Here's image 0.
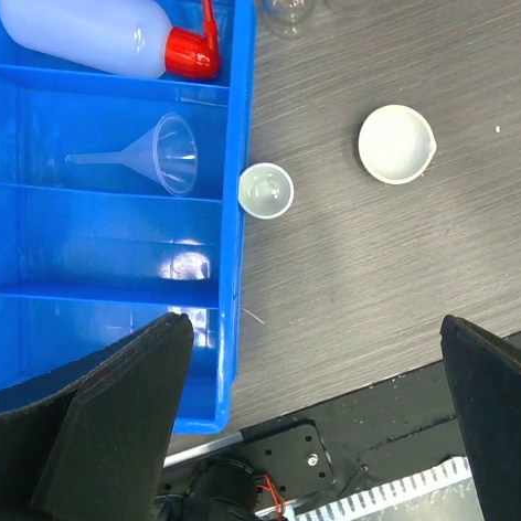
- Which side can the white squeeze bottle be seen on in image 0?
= left
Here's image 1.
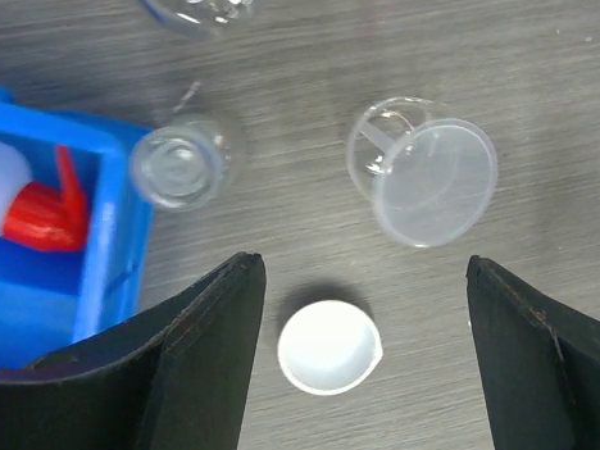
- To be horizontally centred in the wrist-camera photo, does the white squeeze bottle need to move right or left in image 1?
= right
